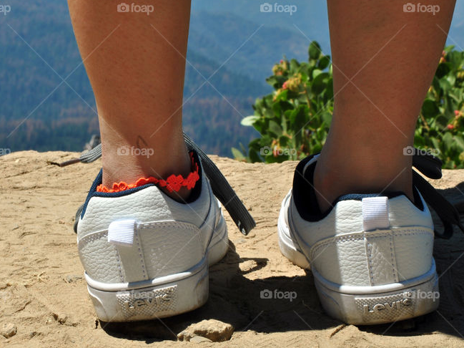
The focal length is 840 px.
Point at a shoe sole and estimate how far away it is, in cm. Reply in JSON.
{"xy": [366, 296], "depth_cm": 50.5}
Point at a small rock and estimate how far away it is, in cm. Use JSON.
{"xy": [208, 331], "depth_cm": 50.3}
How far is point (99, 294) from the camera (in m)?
0.523
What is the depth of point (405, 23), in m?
0.487
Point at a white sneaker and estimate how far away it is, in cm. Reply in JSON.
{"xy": [153, 248], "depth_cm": 51.1}
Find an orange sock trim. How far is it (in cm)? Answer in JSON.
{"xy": [163, 183], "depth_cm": 52.0}
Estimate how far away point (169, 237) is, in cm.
51.3
